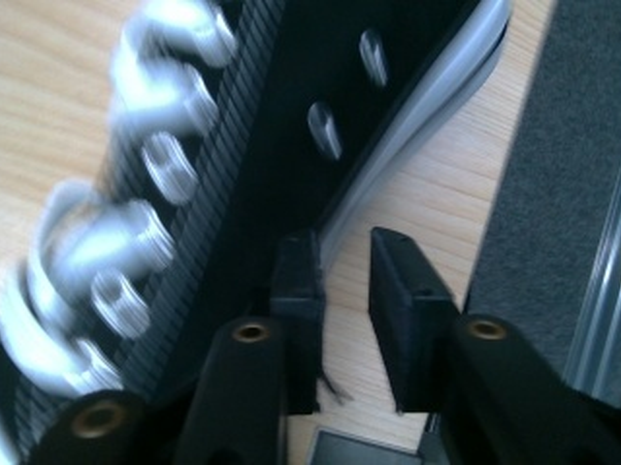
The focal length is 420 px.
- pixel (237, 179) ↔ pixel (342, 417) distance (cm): 10.7
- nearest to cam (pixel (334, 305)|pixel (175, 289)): pixel (175, 289)
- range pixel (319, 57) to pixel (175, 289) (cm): 8.9
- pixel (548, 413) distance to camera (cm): 5.3
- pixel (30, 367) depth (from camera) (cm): 14.6
